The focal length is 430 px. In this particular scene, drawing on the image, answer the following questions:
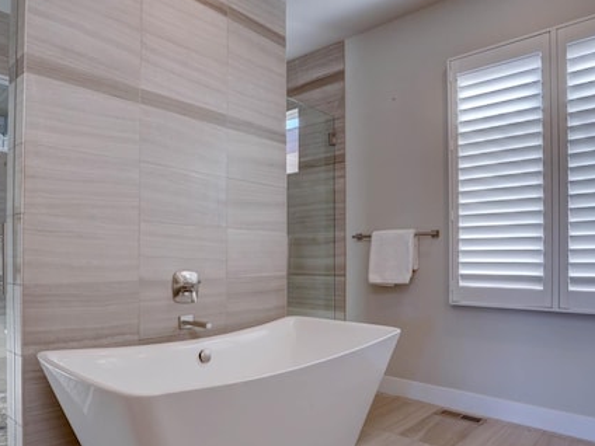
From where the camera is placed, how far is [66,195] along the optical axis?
1.74 meters

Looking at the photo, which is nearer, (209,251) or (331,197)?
(209,251)

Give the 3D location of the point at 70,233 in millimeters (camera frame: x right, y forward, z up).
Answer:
(-979, 1733, -44)

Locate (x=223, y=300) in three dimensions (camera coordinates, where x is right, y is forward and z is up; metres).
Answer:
(-0.44, 2.43, -0.46)

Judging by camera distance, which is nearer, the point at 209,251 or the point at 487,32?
the point at 209,251

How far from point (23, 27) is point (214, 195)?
46.4 inches

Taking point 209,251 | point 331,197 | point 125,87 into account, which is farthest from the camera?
point 331,197

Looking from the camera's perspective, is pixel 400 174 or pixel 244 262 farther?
pixel 400 174

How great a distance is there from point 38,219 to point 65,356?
574 millimetres

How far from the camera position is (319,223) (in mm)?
3457

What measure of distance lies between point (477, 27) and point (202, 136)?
1.90m

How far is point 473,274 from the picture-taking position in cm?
280

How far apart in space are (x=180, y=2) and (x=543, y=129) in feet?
6.96

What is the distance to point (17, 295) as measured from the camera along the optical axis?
5.24 feet

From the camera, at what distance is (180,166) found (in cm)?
224

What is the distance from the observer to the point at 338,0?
9.96 feet

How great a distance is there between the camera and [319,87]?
3709 millimetres

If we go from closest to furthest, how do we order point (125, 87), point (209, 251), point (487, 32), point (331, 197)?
point (125, 87) → point (209, 251) → point (487, 32) → point (331, 197)

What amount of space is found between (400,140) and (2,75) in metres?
2.49

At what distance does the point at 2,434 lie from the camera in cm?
173

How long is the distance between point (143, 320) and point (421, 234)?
194 cm

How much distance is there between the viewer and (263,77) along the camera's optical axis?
2.85 meters

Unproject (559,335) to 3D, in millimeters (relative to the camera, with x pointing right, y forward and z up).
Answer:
(1433, 2561, -638)
